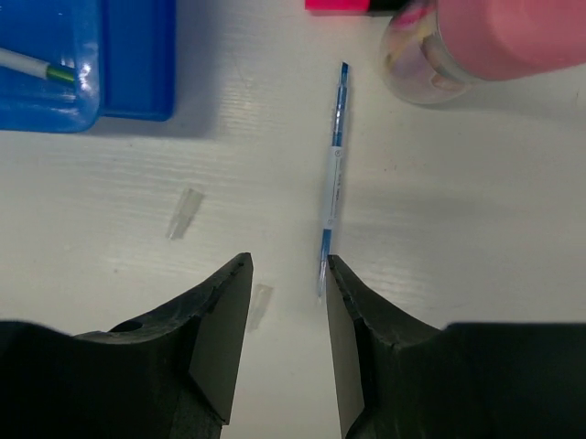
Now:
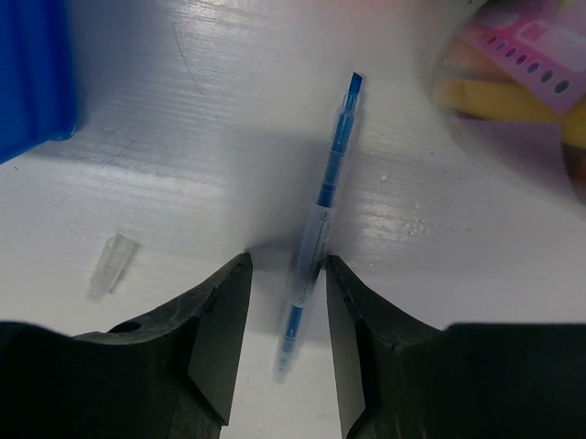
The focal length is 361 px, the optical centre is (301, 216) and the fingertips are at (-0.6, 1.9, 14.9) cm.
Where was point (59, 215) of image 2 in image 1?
[152, 177]
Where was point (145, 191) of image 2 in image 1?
[210, 156]
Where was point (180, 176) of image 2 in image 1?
[234, 145]
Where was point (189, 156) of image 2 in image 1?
[240, 133]
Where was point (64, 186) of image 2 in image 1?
[158, 156]
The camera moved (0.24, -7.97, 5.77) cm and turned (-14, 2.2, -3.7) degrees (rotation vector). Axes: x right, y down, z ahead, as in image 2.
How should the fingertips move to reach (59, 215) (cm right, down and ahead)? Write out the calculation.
In image 1: (152, 177)
Lens distortion: small
Corrected for the turn = (152, 177) rotated by (14, -2.2, 3.7) degrees = (131, 71)
Shift in y = 71 - 215 = -144 px
Pixels from centre = 71 - 216 = -145 px
Depth = (focal length * move down - pixels from centre * move ahead) / shift = (361 * (-7.97) - (-145) * 5.77) / (-144) = (-2877.17 - (-836.65)) / (-144) = -2040.52 / (-144) = 14.2 cm
Right of the camera = (x - centre x) * depth / focal length = (59 - 301) * 14.2 / 361 = -9.5 cm
Down from the camera = (y - centre y) * depth / focal length = (215 - 216) * 14.2 / 361 = 0.0 cm
Offset = (right, down, depth) - fingertips = (-9.5, 0.0, 14.2) - (-0.6, 1.9, 14.9) = (-8.9, -1.9, -0.7) cm
Is that point where the fingertips would close? no
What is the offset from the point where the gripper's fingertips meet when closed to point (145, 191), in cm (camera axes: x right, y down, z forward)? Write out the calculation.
In image 1: (210, 156)
Lens distortion: small
Corrected for the turn = (210, 156) rotated by (14, -2.2, 3.7) degrees = (195, 51)
Shift in y = 51 - 191 = -140 px
Pixels from centre = 51 - 216 = -165 px
Depth = (focal length * move down - pixels from centre * move ahead) / shift = (361 * (-7.97) - (-165) * 5.77) / (-140) = (-2877.17 - (-952.05)) / (-140) = -1925.12 / (-140) = 13.8 cm
Right of the camera = (x - centre x) * depth / focal length = (145 - 301) * 13.8 / 361 = -6.0 cm
Down from the camera = (y - centre y) * depth / focal length = (191 - 216) * 13.8 / 361 = -1.0 cm
Offset = (right, down, depth) - fingertips = (-6.0, -1.0, 13.8) - (-0.6, 1.9, 14.9) = (-5.4, -2.9, -1.1) cm
Is that point where the fingertips would close? no
